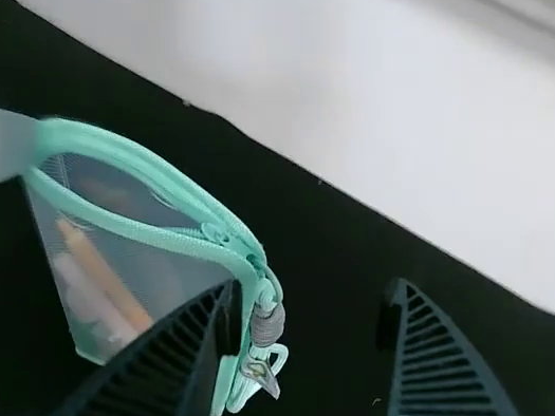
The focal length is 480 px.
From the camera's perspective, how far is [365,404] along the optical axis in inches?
14.48

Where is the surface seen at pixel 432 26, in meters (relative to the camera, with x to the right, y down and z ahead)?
(0.112, -0.131, 0.351)

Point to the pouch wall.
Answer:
(141, 234)

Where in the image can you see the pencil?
[103, 276]

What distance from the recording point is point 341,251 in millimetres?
458

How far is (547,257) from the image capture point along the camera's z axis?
0.439 m

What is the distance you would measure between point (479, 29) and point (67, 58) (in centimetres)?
46.1

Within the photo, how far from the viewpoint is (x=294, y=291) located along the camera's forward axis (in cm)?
42.1

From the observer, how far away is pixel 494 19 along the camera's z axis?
1.062ft

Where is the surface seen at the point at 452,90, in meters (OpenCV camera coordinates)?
(0.137, -0.092, 0.375)

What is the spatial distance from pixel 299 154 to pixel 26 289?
28.8 centimetres

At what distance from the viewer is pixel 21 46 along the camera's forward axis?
57.5 cm

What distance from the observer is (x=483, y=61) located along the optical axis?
347 millimetres

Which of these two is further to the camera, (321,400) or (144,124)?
(144,124)

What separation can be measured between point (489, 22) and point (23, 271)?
0.399 m

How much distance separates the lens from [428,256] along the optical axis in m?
0.472

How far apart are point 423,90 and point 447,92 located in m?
0.019
